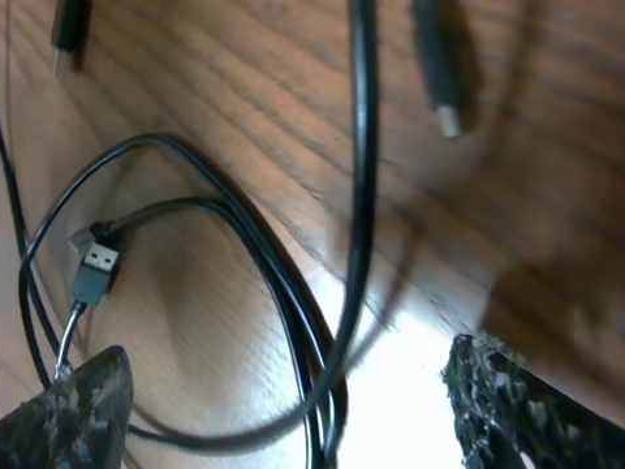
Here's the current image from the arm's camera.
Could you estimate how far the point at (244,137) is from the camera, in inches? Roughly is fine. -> 5 in
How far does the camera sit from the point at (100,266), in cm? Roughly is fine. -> 18 cm
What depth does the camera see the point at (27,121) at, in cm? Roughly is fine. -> 21 cm
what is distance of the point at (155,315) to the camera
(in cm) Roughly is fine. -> 17 cm
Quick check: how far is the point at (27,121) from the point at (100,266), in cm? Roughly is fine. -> 10 cm
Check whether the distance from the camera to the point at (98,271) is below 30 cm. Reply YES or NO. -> YES
